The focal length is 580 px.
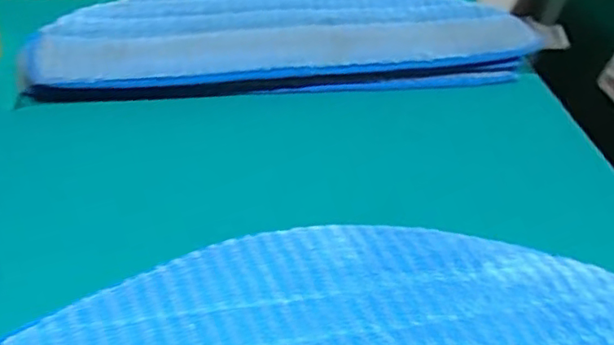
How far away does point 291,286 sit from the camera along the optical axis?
0.39 meters

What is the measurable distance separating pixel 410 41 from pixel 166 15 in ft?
0.83

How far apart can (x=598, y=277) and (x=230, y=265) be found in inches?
10.44

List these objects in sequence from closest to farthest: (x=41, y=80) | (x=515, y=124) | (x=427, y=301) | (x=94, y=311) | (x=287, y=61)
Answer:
(x=94, y=311) → (x=427, y=301) → (x=41, y=80) → (x=287, y=61) → (x=515, y=124)

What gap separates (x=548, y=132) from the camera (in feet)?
2.06

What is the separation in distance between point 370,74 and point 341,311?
30.4 centimetres

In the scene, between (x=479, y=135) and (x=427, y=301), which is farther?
(x=479, y=135)

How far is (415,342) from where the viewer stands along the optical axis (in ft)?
1.22

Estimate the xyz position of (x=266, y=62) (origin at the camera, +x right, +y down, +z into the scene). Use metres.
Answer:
(-0.041, -0.105, 0.573)

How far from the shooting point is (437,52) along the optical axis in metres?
0.64

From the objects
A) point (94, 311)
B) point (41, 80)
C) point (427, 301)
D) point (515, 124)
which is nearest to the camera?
point (94, 311)

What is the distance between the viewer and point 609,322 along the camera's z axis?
411 millimetres

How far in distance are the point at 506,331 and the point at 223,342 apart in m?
0.19

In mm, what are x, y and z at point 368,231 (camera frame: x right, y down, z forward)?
(44, 44, 433)

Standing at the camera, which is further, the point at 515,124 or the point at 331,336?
the point at 515,124

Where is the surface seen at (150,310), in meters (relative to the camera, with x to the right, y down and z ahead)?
(-0.099, 0.088, 0.352)

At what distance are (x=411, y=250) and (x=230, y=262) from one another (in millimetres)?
132

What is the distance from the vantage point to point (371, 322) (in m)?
0.38

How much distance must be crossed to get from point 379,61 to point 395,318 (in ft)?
1.01

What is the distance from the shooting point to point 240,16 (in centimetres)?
60.3

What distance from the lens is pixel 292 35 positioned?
59.7 centimetres

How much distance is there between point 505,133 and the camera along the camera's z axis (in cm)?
65.6

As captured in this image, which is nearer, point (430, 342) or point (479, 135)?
point (430, 342)
